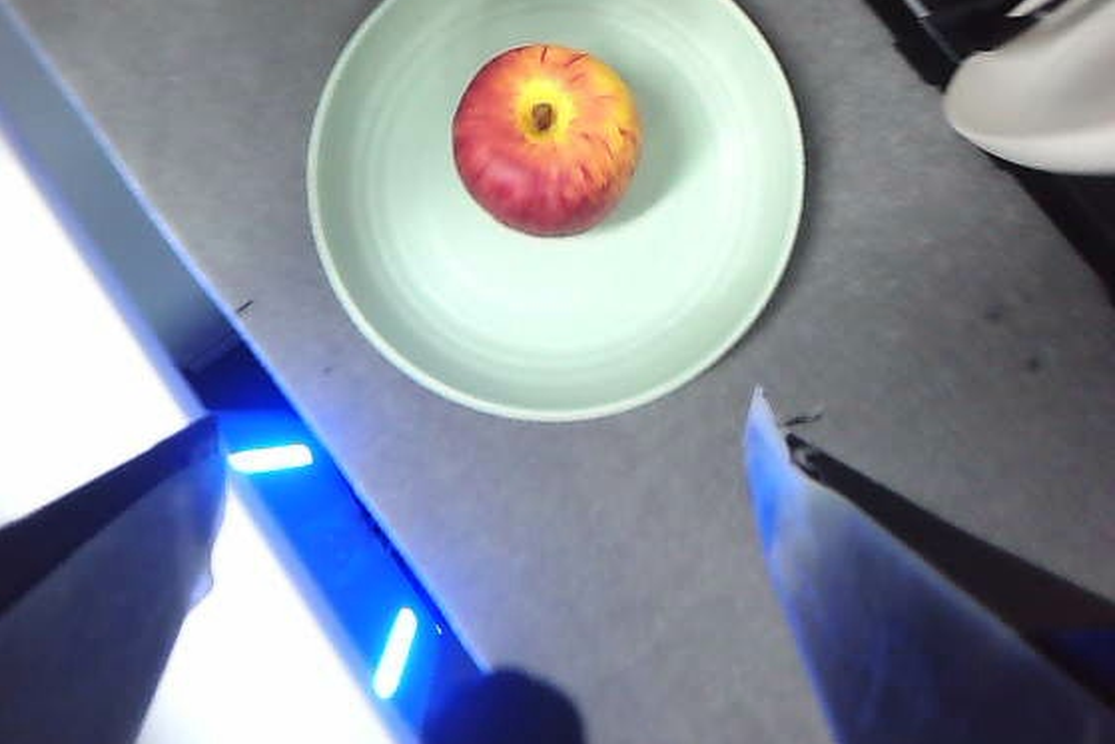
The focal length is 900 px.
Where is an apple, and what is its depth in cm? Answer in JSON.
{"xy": [545, 130], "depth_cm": 31.6}
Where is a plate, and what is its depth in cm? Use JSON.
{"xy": [519, 326], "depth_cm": 38.1}
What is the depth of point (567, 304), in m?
0.38
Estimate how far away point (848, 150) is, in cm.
37.7
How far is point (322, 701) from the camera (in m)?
0.38
